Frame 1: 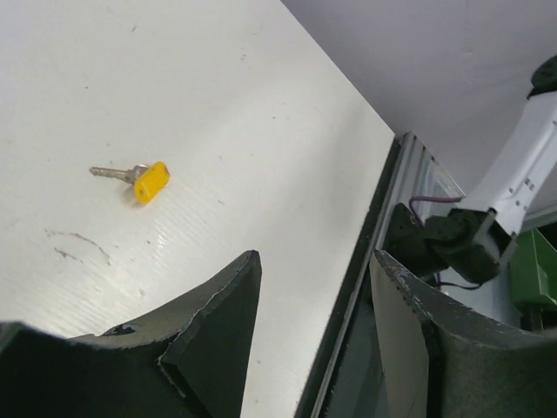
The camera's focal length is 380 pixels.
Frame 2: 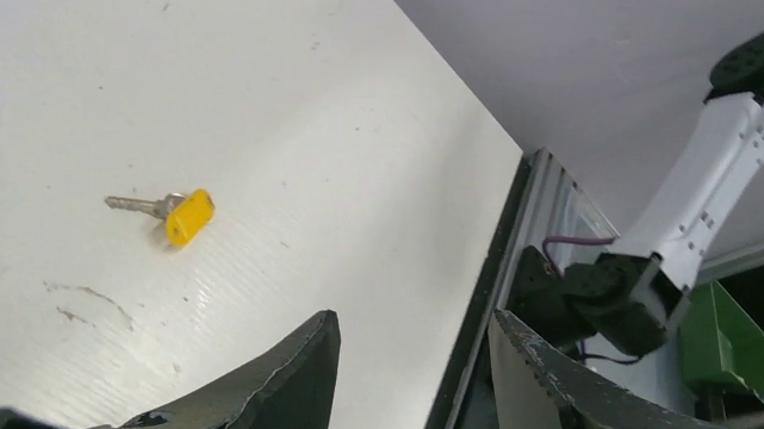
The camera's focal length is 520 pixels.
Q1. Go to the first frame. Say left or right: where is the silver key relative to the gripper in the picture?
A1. left

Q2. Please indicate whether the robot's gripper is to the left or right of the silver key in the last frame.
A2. right

